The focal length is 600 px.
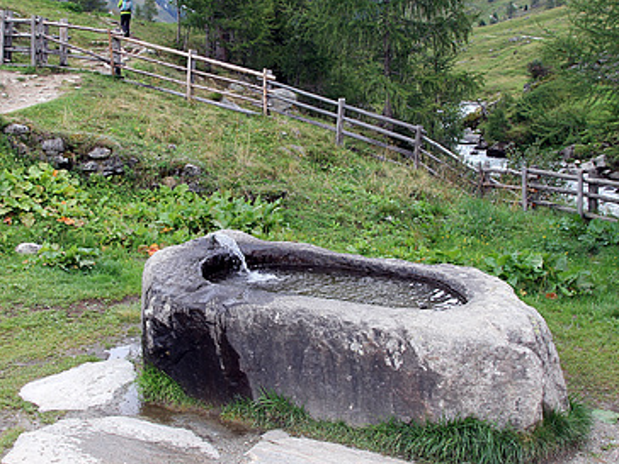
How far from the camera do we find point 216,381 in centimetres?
452

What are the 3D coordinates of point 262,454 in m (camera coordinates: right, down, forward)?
(-0.31, 1.41, 3.92)

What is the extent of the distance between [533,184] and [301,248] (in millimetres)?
9439

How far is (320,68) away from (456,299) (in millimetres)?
17338

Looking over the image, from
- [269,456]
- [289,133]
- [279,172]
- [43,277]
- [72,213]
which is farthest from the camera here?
[289,133]

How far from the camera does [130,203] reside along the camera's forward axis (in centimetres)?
988

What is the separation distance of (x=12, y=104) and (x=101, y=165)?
4.03 metres

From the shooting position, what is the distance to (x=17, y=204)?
821 centimetres

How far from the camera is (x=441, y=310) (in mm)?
4561

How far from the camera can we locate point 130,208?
9.32 meters

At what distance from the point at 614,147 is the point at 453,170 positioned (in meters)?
5.48

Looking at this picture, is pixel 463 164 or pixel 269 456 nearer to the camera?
pixel 269 456

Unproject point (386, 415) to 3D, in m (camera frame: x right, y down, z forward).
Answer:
(0.50, 1.20, 4.12)

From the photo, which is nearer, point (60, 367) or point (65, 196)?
point (60, 367)

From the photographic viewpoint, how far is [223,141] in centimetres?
1340

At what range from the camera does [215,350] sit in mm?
4467

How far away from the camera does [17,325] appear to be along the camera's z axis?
566 cm

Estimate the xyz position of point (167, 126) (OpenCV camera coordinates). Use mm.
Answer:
(-3162, -2347, 13008)

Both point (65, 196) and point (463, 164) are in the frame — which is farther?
point (463, 164)

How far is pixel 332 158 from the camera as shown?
558 inches

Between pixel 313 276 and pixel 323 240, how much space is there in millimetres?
3729

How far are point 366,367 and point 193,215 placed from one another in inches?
213

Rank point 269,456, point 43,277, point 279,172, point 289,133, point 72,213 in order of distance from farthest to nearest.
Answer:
1. point 289,133
2. point 279,172
3. point 72,213
4. point 43,277
5. point 269,456
